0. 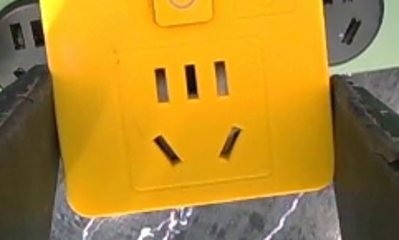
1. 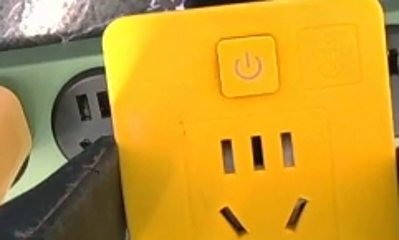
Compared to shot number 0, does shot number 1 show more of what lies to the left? Yes.
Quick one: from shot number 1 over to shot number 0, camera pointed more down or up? Down.
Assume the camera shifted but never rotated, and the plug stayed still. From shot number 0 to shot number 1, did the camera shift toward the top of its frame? Yes.
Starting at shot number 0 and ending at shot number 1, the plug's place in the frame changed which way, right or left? Right.
